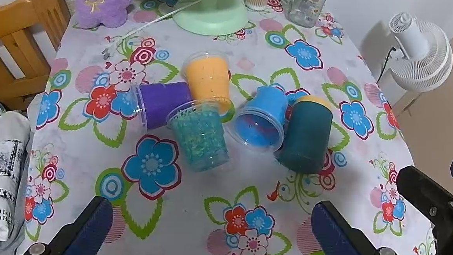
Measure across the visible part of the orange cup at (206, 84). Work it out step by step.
True size ≈ 6.2 cm
Edge pixels: (187, 85), (229, 83)
Size in pixels = √((229 - 187)² + (85 - 83)²) = 42 px
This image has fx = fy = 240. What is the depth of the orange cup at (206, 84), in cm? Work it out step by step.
Depth = focal length · true size / size in pixels = 240 · 6.2 / 42 = 35.4 cm
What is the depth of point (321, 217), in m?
0.099
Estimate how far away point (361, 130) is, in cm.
38.5
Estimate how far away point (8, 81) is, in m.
0.598
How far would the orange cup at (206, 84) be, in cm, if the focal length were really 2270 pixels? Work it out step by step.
Depth = focal length · true size / size in pixels = 2270 · 6.2 / 42 = 335.1 cm
